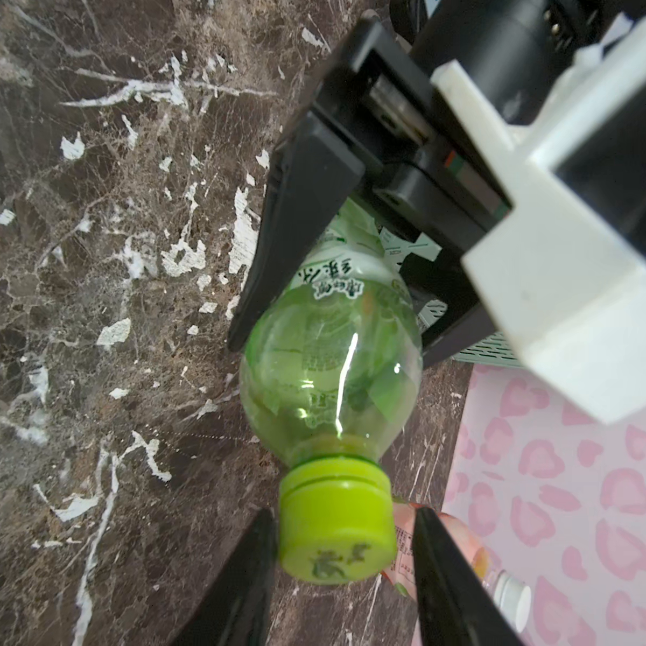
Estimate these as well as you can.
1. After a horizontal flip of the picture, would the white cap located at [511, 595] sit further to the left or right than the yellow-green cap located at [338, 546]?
Left
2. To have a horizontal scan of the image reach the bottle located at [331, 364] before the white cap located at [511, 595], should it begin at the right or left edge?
Left
